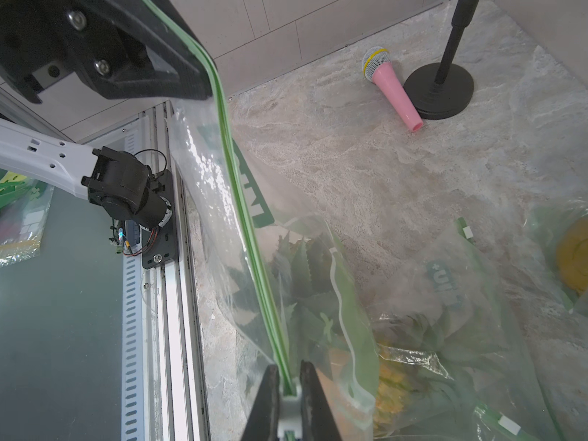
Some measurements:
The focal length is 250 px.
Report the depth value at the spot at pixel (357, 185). 440mm
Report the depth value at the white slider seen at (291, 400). 73mm
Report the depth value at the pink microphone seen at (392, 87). 470mm
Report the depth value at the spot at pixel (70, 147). 342mm
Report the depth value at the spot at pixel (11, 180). 593mm
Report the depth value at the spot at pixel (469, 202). 388mm
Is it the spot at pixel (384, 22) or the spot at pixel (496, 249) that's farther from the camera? the spot at pixel (384, 22)
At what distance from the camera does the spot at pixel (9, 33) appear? 128mm
